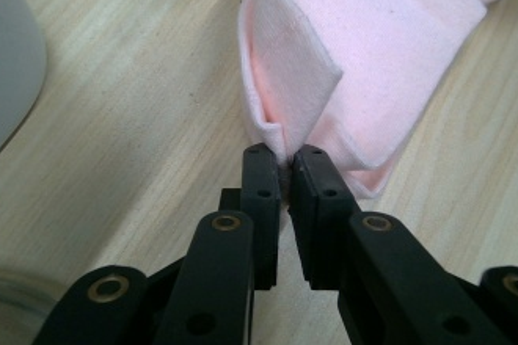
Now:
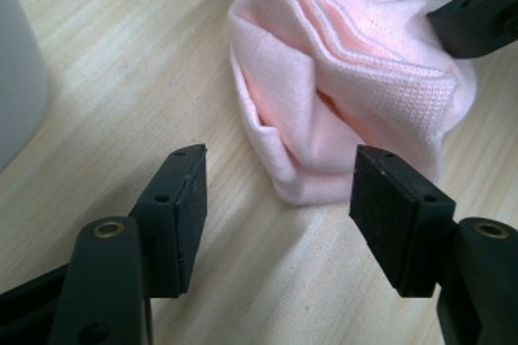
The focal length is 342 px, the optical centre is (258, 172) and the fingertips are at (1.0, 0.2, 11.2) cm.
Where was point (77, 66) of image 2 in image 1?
[75, 33]
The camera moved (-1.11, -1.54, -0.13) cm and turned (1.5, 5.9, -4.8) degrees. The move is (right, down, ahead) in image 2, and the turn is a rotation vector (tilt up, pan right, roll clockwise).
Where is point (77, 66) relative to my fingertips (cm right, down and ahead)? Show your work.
Match in image 1: (75, 33)
Lens distortion: small
With the camera's turn undone = (75, 33) rotated by (-1.5, -5.9, 4.8) degrees = (42, 18)
Disparity in y = 18 - 66 = -48 px
Pixels from centre = 18 - 172 = -154 px
Depth = (focal length · move down - pixels from centre · move ahead) / disparity = (342 · (-1.54) - (-154) · (-0.13)) / (-48) = (-526.68 - 20.02) / (-48) = -546.7 / (-48) = 11.4 cm
Right of the camera = (x - centre x) · depth / focal length = (77 - 258) · 11.4 / 342 = -6.0 cm
Down from the camera = (y - centre y) · depth / focal length = (66 - 172) · 11.4 / 342 = -3.5 cm
Offset = (right, down, depth) - fingertips = (-6.0, -3.5, 11.4) - (1.0, 0.2, 11.2) = (-7.0, -3.7, 0.2) cm
Would the fingertips close on that exact spot? no
